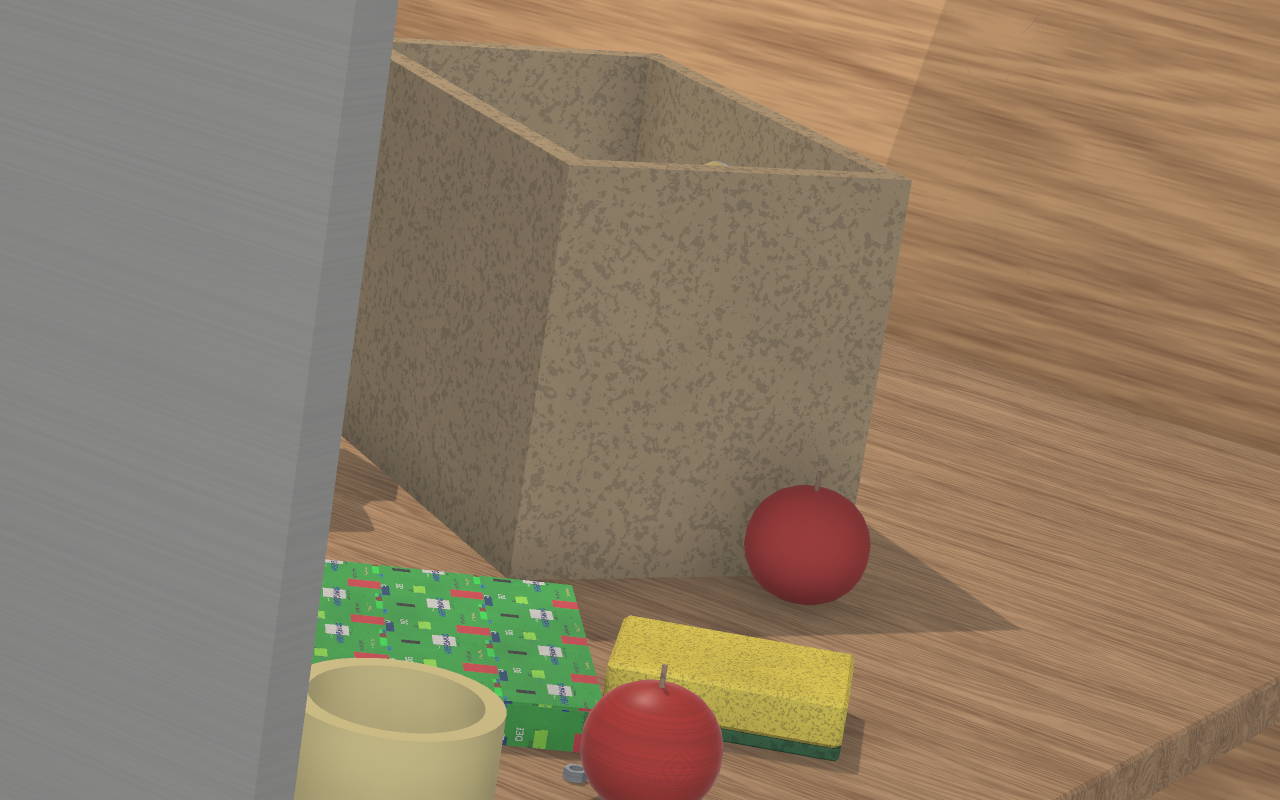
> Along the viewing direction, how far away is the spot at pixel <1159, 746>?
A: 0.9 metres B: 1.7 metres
B: 1.7 metres
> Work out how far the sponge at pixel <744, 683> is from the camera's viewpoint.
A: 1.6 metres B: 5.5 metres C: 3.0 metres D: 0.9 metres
A: 1.6 metres
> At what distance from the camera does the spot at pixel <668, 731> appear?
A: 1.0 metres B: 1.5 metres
B: 1.5 metres
